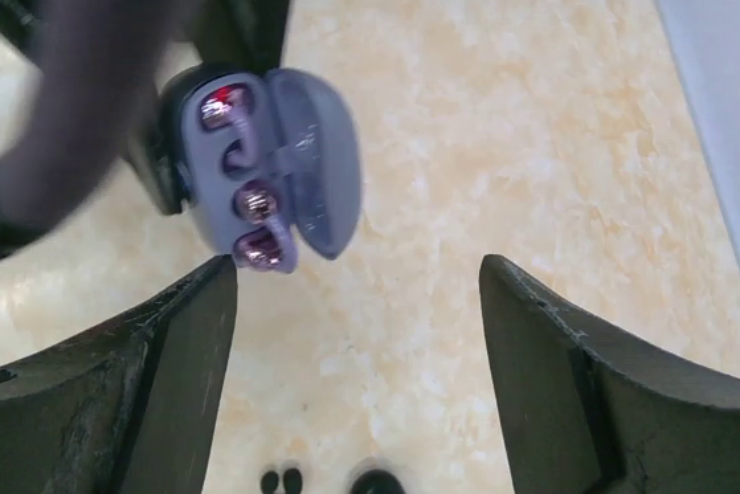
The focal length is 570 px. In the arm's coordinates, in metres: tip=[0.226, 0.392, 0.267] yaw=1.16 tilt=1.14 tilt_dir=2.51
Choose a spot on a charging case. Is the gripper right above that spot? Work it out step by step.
Charging case: at (309, 162)
Going straight down, the gripper lands at: (196, 292)
Error right in the image ≈ -0.010 m, after correcting for the viewing angle (in raw pixels, the point is right of the landing spot)
Error up in the image ≈ 0.030 m
Image right, in the arm's axes = (cos(yaw), sin(yaw)) = (cos(1.16), sin(1.16)) = (0.399, 0.917)
Image up, in the arm's axes = (-sin(yaw), cos(yaw)) = (-0.917, 0.399)
Move = error right * image right + error up * image up = -0.010 * (0.399, 0.917) + 0.030 * (-0.917, 0.399) = (-0.032, 0.003) m
Target = tip + move = (0.226, 0.392) + (-0.032, 0.003) = (0.194, 0.395) m
Length of the move = sqrt((-0.032)^2 + 0.003^2) = 0.032 m
Lined up (within 0.02 m)? 0.032 >= 0.02, so no
